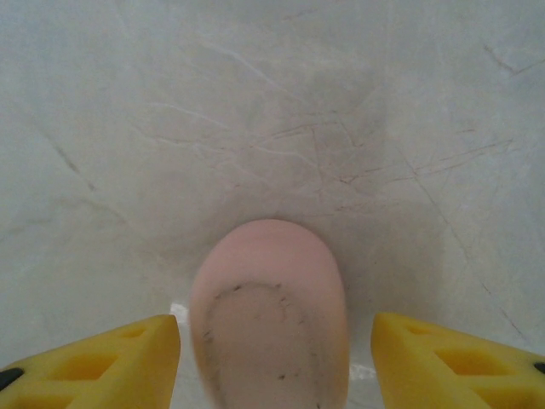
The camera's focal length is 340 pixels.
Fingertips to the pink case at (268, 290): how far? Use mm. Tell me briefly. The separation between the fingertips and the pink case at (268, 290) measures 18 mm.
